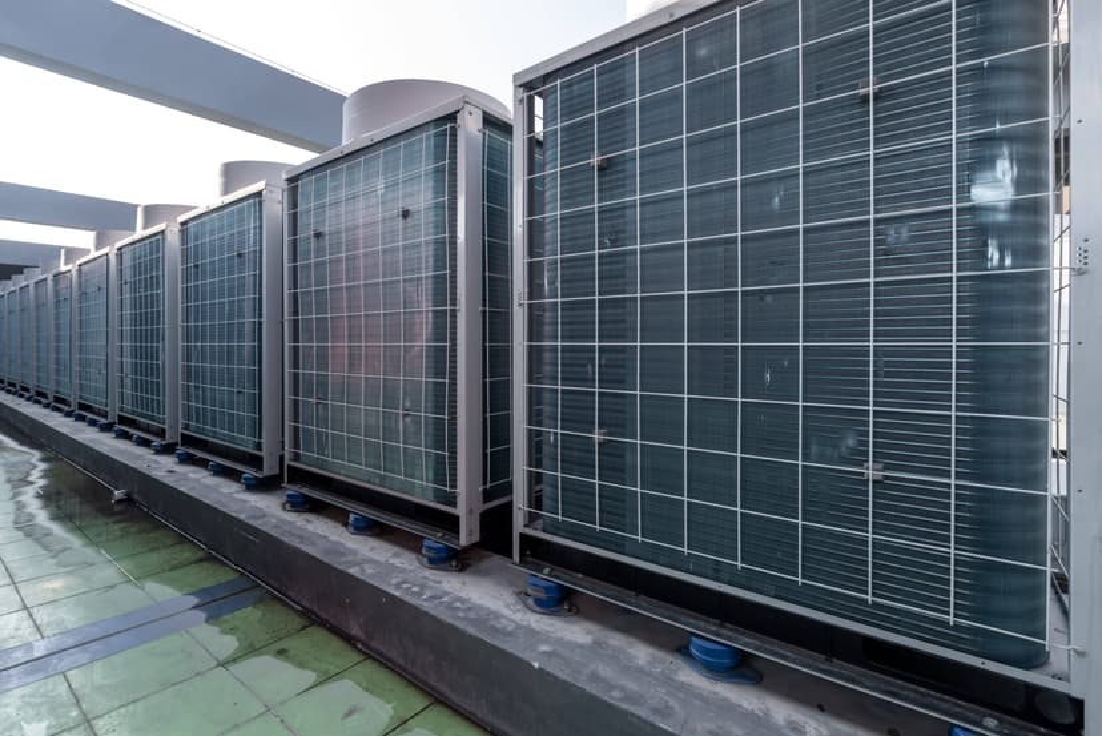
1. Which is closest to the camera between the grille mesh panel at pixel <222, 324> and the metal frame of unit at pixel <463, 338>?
The metal frame of unit
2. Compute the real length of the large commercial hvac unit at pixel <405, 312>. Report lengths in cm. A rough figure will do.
182 centimetres
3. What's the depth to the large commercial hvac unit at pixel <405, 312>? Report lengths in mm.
2396 millimetres
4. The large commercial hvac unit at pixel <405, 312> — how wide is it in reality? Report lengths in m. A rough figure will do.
0.90 metres
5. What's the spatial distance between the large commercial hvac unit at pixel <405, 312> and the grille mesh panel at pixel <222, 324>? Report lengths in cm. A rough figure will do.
177 centimetres
